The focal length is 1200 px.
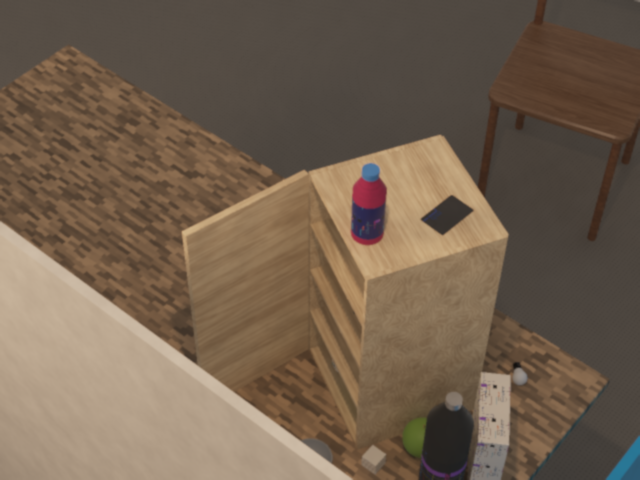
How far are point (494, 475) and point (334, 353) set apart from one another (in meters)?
0.398

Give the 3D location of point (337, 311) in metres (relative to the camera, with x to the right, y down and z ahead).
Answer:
(0.034, 0.139, 2.333)

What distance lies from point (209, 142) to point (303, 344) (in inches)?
27.22

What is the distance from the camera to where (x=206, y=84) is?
4300mm

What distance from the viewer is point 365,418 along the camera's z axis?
2374mm

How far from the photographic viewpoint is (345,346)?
2.445 meters

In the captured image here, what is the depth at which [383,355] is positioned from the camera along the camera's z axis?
2230mm

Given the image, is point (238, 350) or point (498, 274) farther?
point (238, 350)

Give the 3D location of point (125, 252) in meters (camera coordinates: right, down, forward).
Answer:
(-0.452, 0.029, 2.793)

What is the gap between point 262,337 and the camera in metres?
2.468

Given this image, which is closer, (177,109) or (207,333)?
(207,333)

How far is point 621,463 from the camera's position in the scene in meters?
2.206

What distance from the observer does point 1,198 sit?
9.517ft

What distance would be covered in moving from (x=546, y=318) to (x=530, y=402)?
3.694ft

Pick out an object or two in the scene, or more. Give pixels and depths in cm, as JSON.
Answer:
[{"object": "card", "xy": [447, 215], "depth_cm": 213.4}]

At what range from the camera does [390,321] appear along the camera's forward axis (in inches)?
84.88

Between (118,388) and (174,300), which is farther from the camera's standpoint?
(174,300)

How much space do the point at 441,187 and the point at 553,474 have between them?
1387 millimetres
